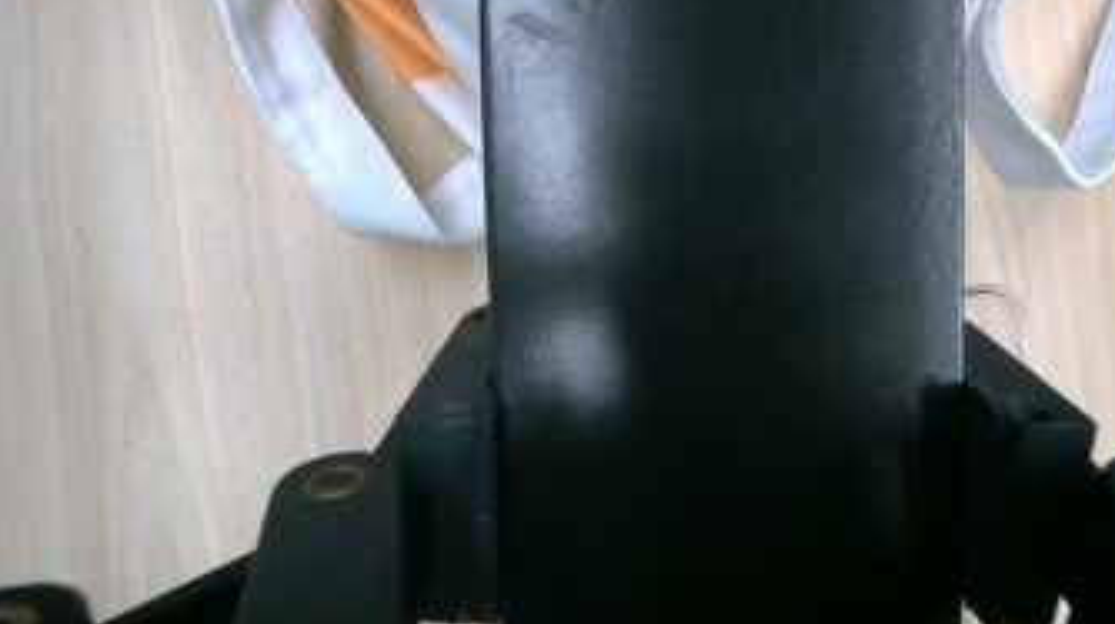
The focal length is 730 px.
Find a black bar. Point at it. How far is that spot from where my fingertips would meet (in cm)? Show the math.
Where the fingertips would meet: at (700, 348), depth: about 11.2 cm
Black bar: at (726, 111), depth: about 6.6 cm
Ahead = object depth - fingertip depth = 6.6 - 11.2 = -4.6 cm
Right of the fingertips: about -0.1 cm
Down from the fingertips: about -2.4 cm
Straight-line distance = sqrt(ahead^2 + right^2 + down^2) = sqrt((-4.6)^2 + (-0.1)^2 + (-2.4)^2) = 5.2 cm
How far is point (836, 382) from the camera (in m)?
0.070
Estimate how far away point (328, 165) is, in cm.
19.5
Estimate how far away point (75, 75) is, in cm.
21.1
